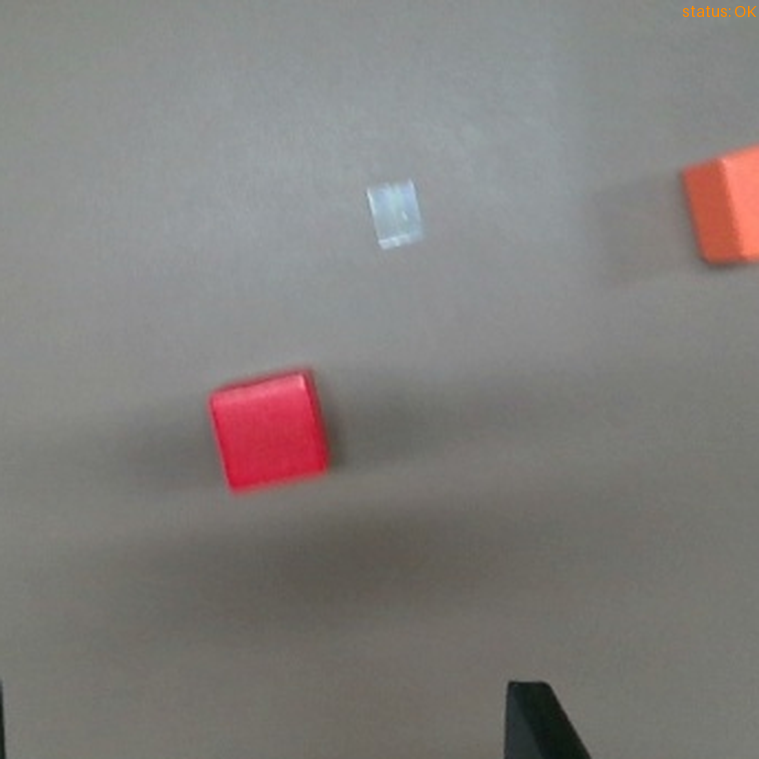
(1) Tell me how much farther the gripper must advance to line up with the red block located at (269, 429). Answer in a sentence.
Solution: The remaining forward travel before the fingers are even with the red block located at (269, 429) is 25.0cm.
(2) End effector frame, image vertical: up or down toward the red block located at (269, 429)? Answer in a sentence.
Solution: For the jaws to point directly at the red block located at (269, 429), the camera frame direction is up.
